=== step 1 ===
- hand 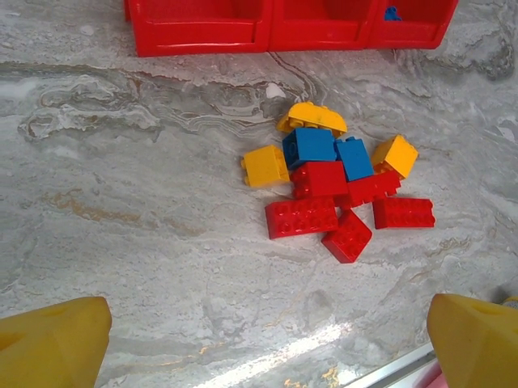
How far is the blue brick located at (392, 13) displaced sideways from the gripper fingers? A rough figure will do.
right 6in
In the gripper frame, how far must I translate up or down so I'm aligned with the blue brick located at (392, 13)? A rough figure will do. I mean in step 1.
up 4in
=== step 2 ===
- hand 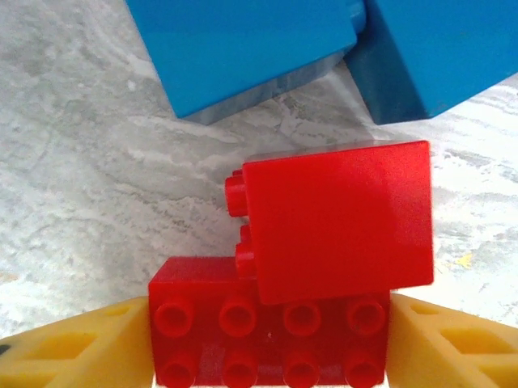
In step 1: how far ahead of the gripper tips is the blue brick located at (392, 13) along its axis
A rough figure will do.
15in
